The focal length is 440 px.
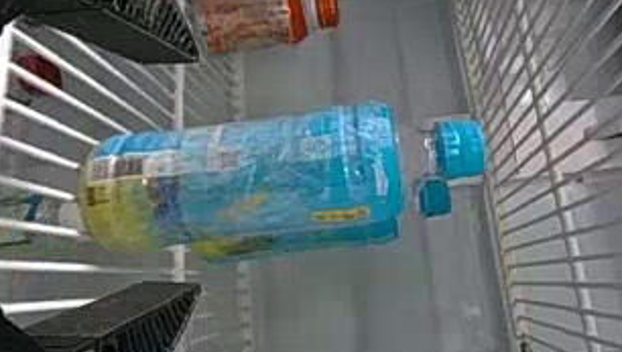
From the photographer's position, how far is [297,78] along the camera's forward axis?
55.5cm

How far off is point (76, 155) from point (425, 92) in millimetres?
437

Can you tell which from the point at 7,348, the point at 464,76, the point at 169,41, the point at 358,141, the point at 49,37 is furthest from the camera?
the point at 49,37

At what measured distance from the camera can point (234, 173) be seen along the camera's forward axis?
0.711ft

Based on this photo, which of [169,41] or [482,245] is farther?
[482,245]

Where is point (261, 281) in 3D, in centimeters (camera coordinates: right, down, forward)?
(-5.5, 11.8, 50.4)

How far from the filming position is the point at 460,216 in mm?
487

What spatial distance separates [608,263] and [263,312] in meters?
0.38

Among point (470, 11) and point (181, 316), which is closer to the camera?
point (181, 316)

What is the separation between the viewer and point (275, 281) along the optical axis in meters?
0.50

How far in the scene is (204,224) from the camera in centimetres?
22.5

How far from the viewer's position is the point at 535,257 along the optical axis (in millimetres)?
451

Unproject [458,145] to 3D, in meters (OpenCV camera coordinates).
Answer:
(0.077, -0.016, 0.223)

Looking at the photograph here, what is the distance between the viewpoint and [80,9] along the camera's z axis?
0.417 ft

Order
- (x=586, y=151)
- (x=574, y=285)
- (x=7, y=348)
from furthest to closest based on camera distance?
1. (x=586, y=151)
2. (x=574, y=285)
3. (x=7, y=348)

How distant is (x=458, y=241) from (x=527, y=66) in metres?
0.22

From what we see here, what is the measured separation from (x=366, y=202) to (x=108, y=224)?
0.420 ft

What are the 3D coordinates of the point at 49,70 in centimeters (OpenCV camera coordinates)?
(-24.9, -10.2, 44.4)

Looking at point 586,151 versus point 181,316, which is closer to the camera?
point 181,316

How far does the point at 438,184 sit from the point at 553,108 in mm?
101

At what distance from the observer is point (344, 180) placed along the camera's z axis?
20.9cm

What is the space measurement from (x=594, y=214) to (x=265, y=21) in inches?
15.81

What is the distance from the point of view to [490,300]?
464 millimetres
